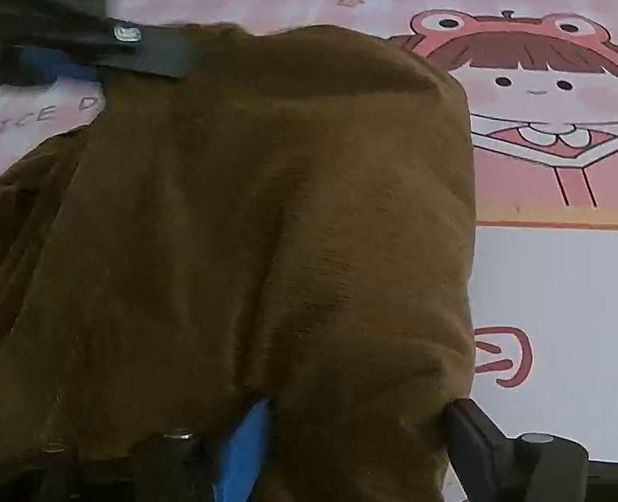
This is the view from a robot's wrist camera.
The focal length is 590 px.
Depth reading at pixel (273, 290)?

136 millimeters

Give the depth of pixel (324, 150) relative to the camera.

158 millimeters

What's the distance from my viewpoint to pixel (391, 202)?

154 millimeters

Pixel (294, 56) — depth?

202 millimeters

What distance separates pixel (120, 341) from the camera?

135 millimeters

